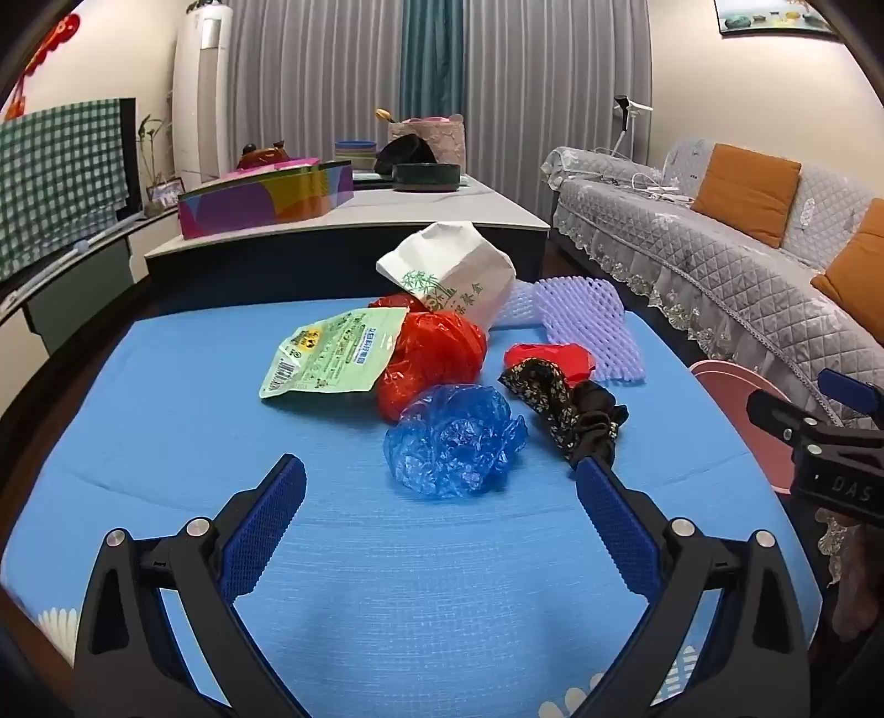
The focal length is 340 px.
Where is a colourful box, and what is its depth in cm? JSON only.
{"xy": [299, 193], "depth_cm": 37.3}
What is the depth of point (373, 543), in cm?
16.9
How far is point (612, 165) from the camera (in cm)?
142.5
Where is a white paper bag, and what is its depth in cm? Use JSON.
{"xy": [446, 263], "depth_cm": 29.6}
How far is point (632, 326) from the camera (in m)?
0.389
